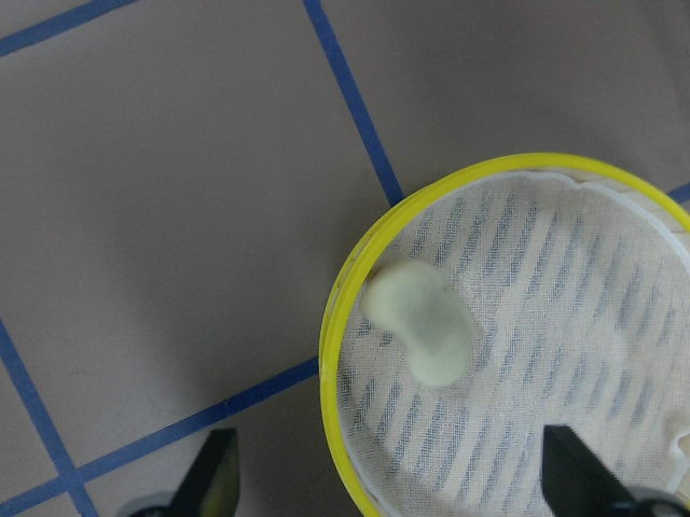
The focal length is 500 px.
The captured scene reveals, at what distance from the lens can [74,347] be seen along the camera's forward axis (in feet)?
0.943

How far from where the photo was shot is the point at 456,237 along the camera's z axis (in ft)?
0.909

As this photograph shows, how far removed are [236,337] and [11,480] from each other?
15.4 cm

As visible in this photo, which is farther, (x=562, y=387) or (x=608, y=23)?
(x=608, y=23)

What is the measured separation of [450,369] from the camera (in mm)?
275

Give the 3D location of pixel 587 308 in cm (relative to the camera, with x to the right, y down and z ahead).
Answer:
(13.5, 2.9, 28.4)

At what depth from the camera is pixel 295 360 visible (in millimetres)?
297

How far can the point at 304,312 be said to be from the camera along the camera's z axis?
297 mm

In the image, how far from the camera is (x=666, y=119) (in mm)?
311

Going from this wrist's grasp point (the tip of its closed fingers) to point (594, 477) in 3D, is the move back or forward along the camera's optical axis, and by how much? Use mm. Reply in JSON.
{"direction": "back", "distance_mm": 44}

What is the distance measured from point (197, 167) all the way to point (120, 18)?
9.4cm

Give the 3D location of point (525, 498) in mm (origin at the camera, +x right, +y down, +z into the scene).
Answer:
(101, 139, 287)

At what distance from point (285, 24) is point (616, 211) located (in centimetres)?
21.6

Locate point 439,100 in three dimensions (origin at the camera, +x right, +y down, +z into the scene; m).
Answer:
(0.054, -0.094, 0.299)

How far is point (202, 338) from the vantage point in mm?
293

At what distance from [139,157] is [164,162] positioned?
14 millimetres

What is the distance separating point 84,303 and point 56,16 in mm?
163

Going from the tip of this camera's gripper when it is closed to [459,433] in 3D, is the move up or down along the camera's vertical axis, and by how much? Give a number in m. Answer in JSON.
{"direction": "down", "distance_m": 0.042}

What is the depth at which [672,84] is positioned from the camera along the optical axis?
0.310 m

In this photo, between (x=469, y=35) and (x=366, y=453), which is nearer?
(x=366, y=453)

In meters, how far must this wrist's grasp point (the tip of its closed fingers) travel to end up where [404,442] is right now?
0.133

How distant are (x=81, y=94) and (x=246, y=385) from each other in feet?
0.630

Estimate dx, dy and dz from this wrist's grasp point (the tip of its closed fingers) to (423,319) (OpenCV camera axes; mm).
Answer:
(28, -25, 108)

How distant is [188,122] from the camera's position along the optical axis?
288 millimetres
